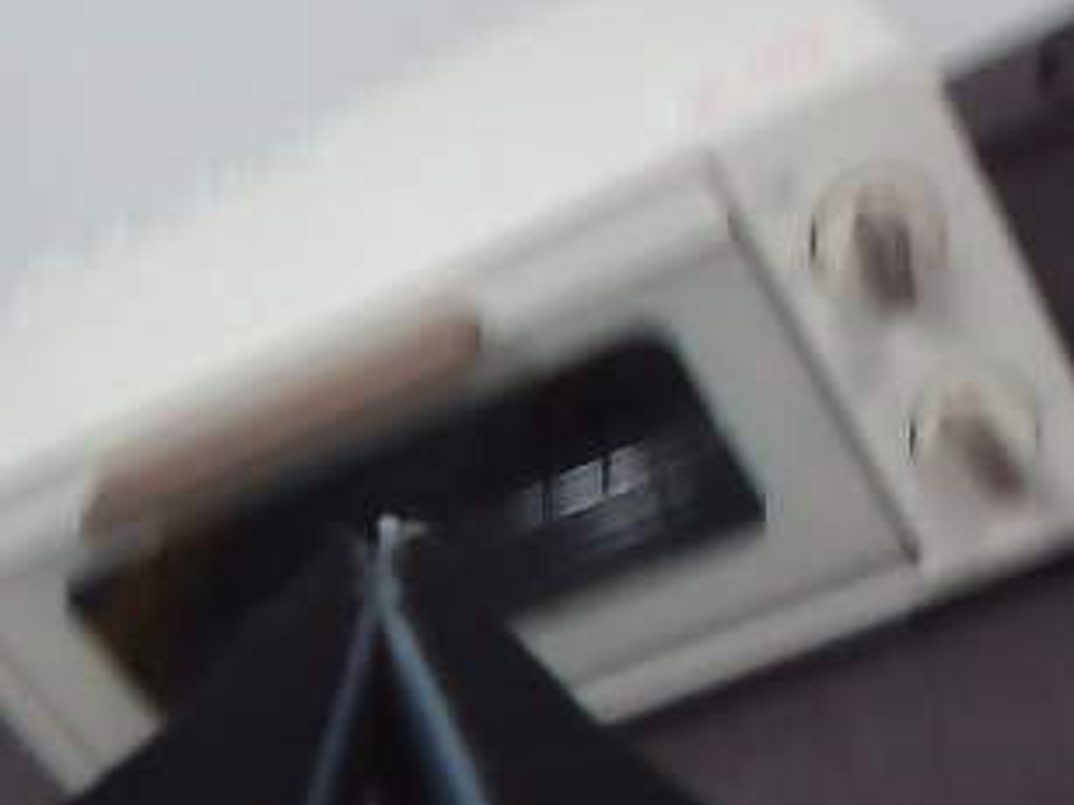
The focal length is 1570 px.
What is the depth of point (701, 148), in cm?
44.3
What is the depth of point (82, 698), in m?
0.538
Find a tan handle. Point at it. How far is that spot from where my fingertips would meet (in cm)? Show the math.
Where the fingertips would meet: pixel (390, 569), depth: about 13.4 cm
Tan handle: pixel (299, 411), depth: about 46.3 cm
Forward = object depth - fingertip depth = 46.3 - 13.4 = 32.9 cm
Right of the fingertips: about -2.7 cm
Down from the fingertips: about 1.7 cm
Total distance = sqrt(forward^2 + right^2 + down^2) = sqrt(32.9^2 + (-2.7)^2 + 1.7^2) = 33.1 cm
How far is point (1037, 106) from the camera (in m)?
0.783
